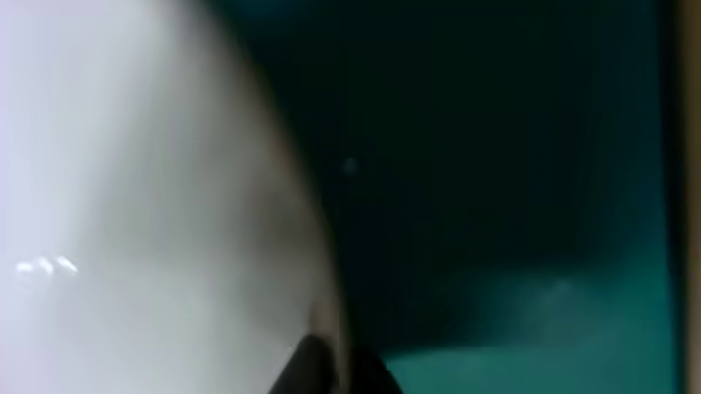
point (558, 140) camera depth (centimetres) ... 7.4
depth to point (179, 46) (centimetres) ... 8.0
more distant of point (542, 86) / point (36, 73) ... point (36, 73)
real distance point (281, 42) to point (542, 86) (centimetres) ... 4.1
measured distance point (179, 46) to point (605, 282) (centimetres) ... 8.2
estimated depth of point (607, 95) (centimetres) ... 6.9
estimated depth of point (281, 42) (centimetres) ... 7.7
